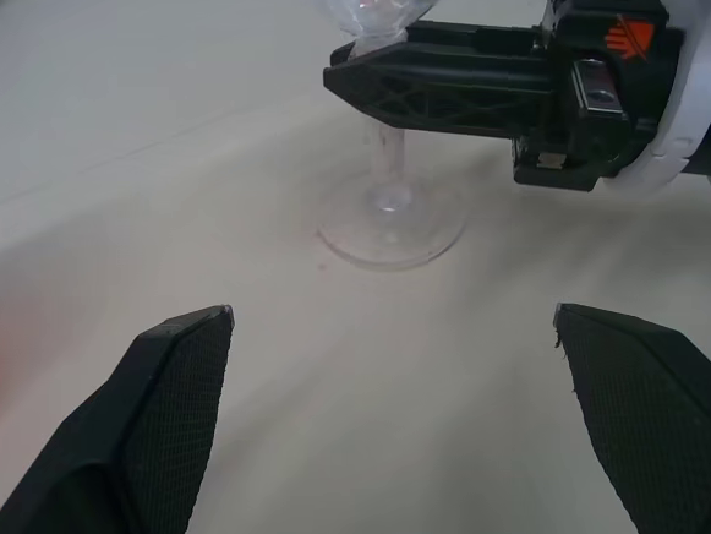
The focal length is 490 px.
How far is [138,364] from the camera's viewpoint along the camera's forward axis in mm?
71

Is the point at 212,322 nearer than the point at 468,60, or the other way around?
the point at 212,322

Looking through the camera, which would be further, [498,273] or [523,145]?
[498,273]

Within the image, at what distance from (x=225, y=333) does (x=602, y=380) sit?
7.3cm

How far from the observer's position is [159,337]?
0.254 ft

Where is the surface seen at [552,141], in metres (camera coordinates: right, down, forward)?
(0.062, -0.040, 0.151)

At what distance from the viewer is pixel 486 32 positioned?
15.7 centimetres

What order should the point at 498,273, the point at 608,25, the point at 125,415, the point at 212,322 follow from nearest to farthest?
the point at 125,415
the point at 212,322
the point at 608,25
the point at 498,273

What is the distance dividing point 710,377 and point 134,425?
79mm

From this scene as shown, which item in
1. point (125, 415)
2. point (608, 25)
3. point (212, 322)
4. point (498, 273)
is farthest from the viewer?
point (498, 273)

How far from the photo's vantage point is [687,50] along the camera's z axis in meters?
0.132

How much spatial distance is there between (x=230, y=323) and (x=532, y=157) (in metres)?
0.112

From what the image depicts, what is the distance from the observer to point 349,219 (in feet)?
0.846

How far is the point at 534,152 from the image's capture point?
15.5 cm

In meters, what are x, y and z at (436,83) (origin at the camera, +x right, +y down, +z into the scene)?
(0.025, -0.055, 0.146)

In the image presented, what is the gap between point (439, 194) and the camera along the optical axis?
0.879ft

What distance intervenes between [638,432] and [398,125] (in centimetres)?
11.9

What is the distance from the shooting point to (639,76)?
0.449 ft

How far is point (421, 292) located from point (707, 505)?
0.546ft

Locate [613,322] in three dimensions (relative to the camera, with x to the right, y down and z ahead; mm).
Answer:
(46, 10, 84)

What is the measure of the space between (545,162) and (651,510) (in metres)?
0.117

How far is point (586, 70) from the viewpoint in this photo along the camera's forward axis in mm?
134

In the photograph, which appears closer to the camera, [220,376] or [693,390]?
[693,390]
